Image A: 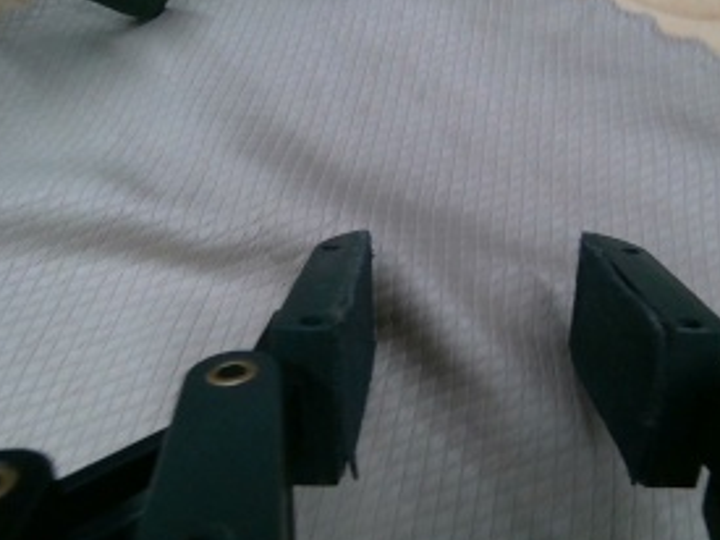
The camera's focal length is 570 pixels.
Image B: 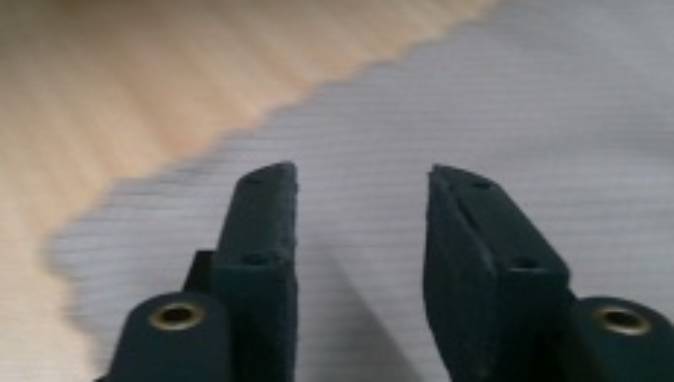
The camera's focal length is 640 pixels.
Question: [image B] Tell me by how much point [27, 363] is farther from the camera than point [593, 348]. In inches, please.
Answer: 2.2

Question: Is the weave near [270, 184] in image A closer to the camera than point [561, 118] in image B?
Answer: yes

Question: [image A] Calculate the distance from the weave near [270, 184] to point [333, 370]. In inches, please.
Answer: 2.7

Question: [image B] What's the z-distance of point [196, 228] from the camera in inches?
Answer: 5.4

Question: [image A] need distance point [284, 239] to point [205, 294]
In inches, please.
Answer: 0.8

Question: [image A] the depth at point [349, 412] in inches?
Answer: 3.0

